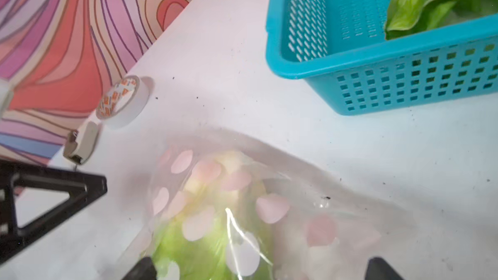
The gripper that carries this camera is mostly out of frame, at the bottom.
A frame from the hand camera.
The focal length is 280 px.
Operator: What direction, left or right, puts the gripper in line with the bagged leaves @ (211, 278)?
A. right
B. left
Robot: B. left
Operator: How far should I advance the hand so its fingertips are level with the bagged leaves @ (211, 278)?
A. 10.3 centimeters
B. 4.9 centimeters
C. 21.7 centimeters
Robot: B. 4.9 centimeters
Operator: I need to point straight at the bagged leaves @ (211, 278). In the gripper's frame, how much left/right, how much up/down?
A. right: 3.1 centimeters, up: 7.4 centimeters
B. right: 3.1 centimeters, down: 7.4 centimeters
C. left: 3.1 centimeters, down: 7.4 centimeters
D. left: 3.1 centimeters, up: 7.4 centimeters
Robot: C. left: 3.1 centimeters, down: 7.4 centimeters
